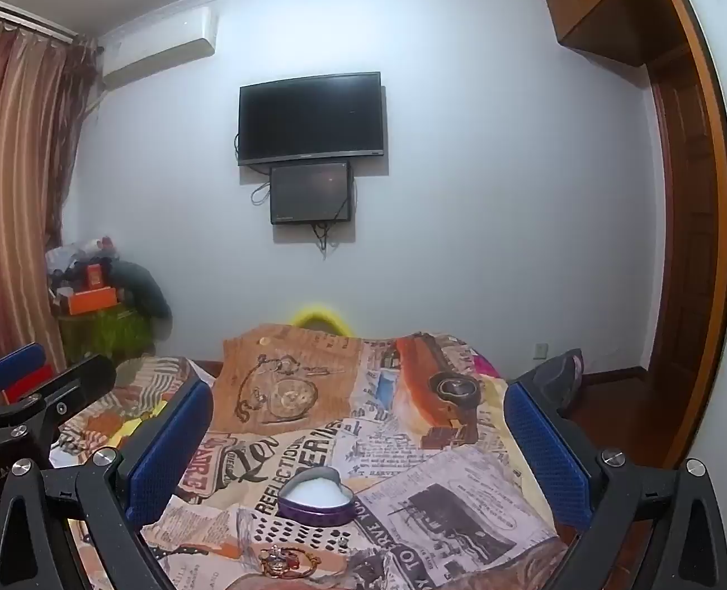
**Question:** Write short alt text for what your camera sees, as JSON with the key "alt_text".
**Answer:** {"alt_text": "A gripper with blue pads over a bed with a newspaper-print cover, facing a pale wall in a bedroom."}

**Question:** Tell which is farther away: the spot at (200, 486) or the spot at (197, 285).
**Answer:** the spot at (197, 285)

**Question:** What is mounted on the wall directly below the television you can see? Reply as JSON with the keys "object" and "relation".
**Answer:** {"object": "dark rectangular box", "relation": "below the television"}

**Question:** How far apart are the spot at (339, 215) and the spot at (206, 281) in real space, point to point?
**Answer:** 0.81 m

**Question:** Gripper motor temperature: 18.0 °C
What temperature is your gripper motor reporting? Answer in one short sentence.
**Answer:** My gripper motor is reporting 18.0 °C.

**Question:** Which of these two is further from the camera: the spot located at (343, 537), the spot at (451, 57)?
**Answer:** the spot at (451, 57)

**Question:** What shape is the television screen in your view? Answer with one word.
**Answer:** Rectangular

**Question:** From the spot at (451, 57), how far is the spot located at (343, 537)?
**Answer:** 1.93 m

